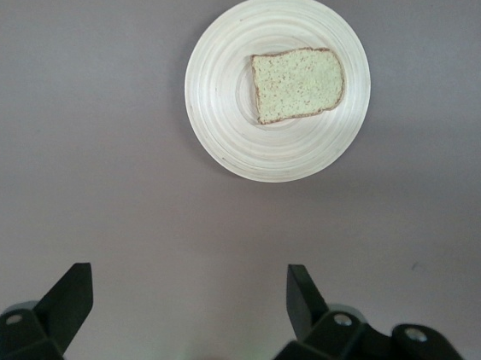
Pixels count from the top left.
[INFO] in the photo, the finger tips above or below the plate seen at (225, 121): below
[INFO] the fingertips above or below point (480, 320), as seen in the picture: above
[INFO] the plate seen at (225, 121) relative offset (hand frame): 0.03 m right / 0.09 m up / 0.41 m forward
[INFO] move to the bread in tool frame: 0.15 m right / 0.15 m up / 0.39 m forward
